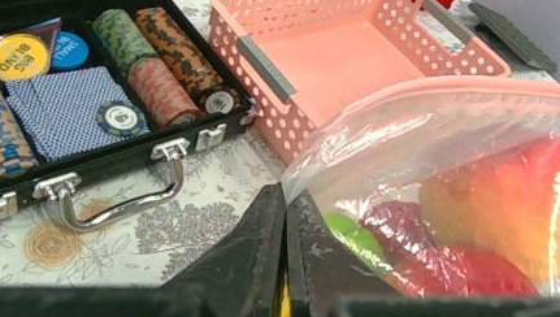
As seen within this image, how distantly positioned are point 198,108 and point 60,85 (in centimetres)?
12.0

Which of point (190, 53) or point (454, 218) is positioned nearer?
point (454, 218)

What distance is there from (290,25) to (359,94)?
0.12 metres

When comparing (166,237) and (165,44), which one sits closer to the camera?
(166,237)

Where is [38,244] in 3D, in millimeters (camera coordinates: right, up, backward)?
(-178, -63, -418)

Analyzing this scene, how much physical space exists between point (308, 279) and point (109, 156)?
384 mm

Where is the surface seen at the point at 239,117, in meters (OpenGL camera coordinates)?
(-0.037, 0.038, -0.513)

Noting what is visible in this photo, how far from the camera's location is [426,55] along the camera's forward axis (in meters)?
0.70

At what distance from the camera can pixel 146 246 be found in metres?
0.44

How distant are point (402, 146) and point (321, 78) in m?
0.46

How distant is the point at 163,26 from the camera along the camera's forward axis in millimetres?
556

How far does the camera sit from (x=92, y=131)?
46.4 centimetres

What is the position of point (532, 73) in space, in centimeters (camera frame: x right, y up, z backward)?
(37.5, 12.7, -81.5)

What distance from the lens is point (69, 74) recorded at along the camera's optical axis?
0.49 m

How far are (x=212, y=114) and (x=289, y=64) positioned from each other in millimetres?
174

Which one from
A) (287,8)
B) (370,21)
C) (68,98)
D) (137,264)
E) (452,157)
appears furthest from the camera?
(370,21)

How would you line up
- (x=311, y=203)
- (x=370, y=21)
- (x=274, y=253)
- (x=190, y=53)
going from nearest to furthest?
(x=274, y=253) → (x=311, y=203) → (x=190, y=53) → (x=370, y=21)

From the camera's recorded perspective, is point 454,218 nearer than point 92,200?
Yes

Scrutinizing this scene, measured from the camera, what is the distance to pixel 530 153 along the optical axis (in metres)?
0.23

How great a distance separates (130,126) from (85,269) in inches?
4.93

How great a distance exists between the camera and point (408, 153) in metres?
0.19

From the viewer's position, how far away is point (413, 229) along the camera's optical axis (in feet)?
0.70

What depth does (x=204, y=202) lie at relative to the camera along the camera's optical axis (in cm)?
48.8
